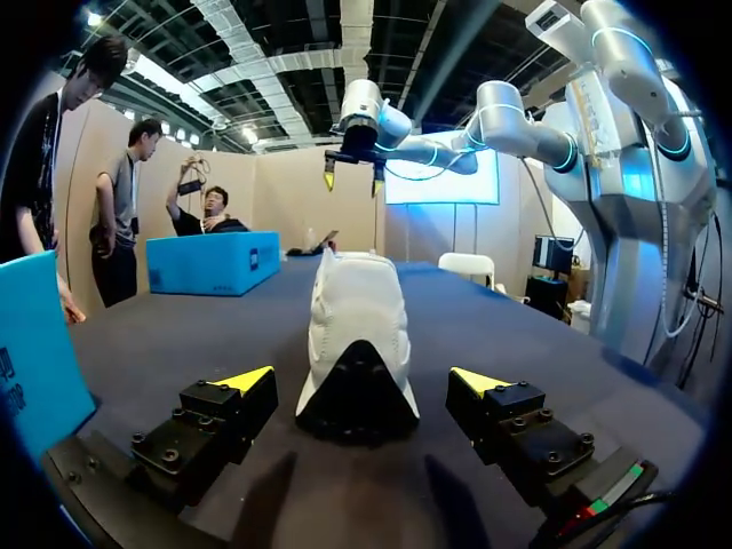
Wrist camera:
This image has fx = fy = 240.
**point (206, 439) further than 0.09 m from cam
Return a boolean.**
False

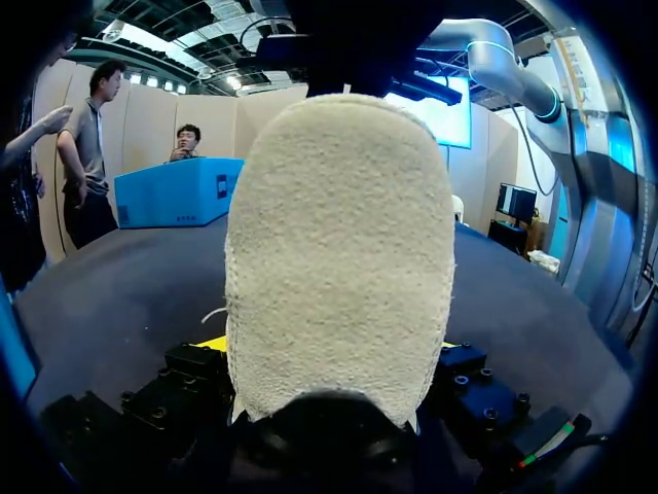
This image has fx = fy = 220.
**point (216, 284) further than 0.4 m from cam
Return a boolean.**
False

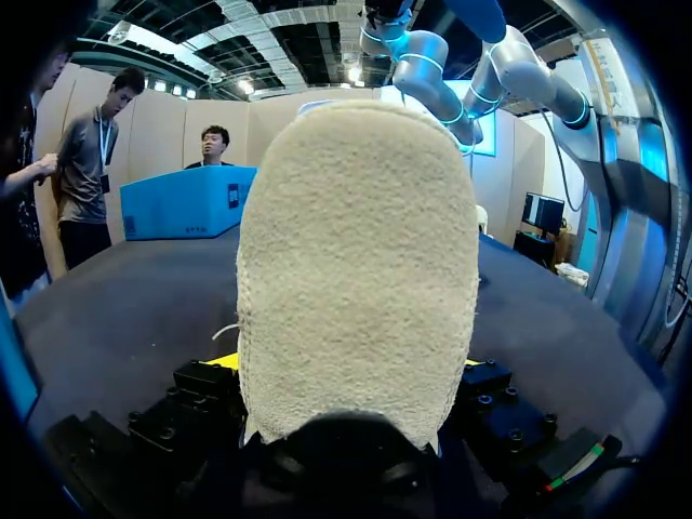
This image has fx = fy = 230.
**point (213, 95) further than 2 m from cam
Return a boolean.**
True

